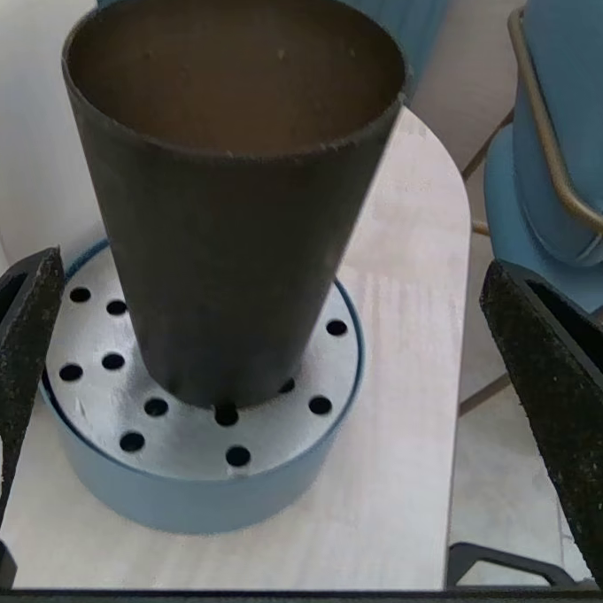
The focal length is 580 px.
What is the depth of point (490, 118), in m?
1.14
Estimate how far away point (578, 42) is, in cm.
65.7
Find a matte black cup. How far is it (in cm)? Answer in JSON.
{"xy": [238, 77], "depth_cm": 16.8}
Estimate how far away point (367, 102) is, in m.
0.14
